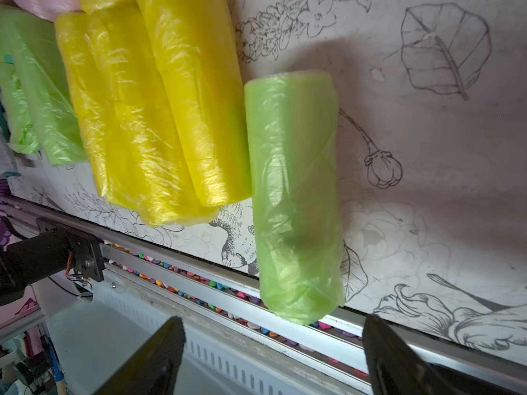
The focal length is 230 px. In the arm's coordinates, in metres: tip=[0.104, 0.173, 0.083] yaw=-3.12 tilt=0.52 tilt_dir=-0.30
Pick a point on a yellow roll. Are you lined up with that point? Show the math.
Yellow roll: pixel (188, 27)
Going straight down, the gripper lands at: (307, 278)
Gap right in the picture ≈ -0.079 m
Gap up in the picture ≈ 0.125 m
Picture right, in the arm's axes = (cos(yaw), sin(yaw)) = (cos(-3.12), sin(-3.12)) = (-1.000, -0.022)
Picture up, in the arm's axes = (-sin(yaw), cos(yaw)) = (0.022, -1.000)
Move = gap right · picture right + gap up · picture up = -0.079 · (-1.000, -0.022) + 0.125 · (0.022, -1.000) = (0.082, -0.123) m
New position = tip + move = (0.104, 0.173) + (0.082, -0.123) = (0.186, 0.050) m
Distance to move = √(0.082² + (-0.123)²) = 0.148 m
Lined up (within 0.02 m)? 0.148 ≥ 0.02, so no
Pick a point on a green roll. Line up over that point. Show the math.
Green roll: pixel (290, 102)
Going straight down, the gripper lands at: (307, 278)
Gap right in the picture ≈ -0.014 m
Gap up in the picture ≈ 0.085 m
Picture right, in the arm's axes = (cos(yaw), sin(yaw)) = (cos(-3.12), sin(-3.12)) = (-1.000, -0.022)
Picture up, in the arm's axes = (-sin(yaw), cos(yaw)) = (0.022, -1.000)
Move = gap right · picture right + gap up · picture up = -0.014 · (-1.000, -0.022) + 0.085 · (0.022, -1.000) = (0.016, -0.085) m
New position = tip + move = (0.104, 0.173) + (0.016, -0.085) = (0.120, 0.088) m
Distance to move = √(0.016² + (-0.085)²) = 0.086 m
Lined up before the move (within 0.02 m)? 0.086 ≥ 0.02, so no
